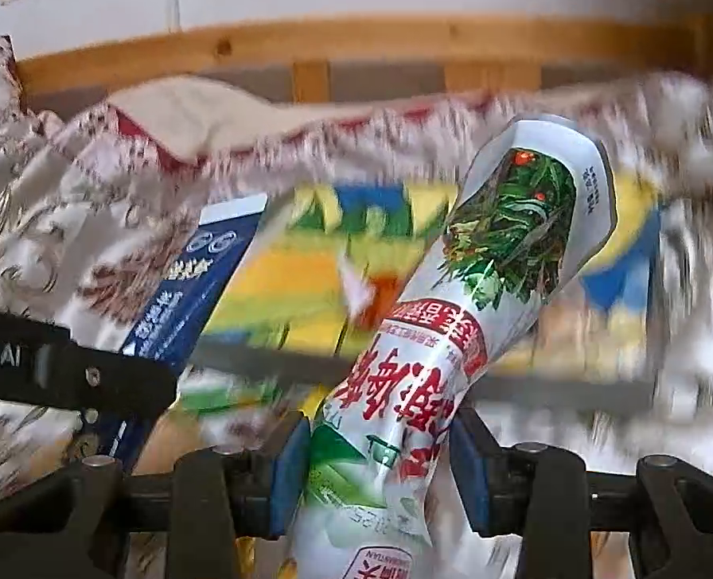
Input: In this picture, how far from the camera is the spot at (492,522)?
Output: 0.094 m
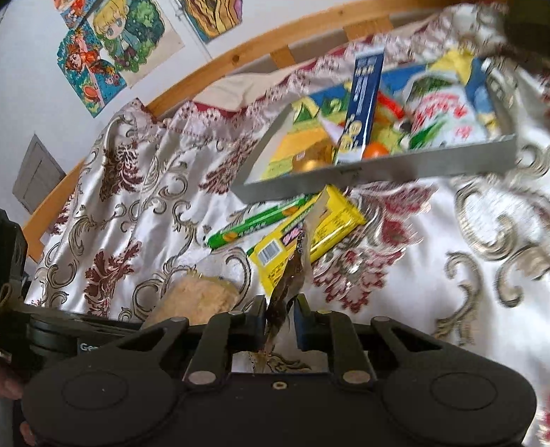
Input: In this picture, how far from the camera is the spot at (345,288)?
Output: 0.204 m
